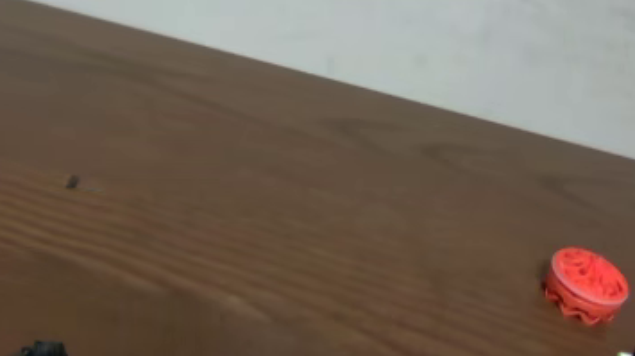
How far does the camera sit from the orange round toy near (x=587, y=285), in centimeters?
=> approximately 37.5 cm
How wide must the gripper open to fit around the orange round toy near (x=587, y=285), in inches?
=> approximately 1.9 in
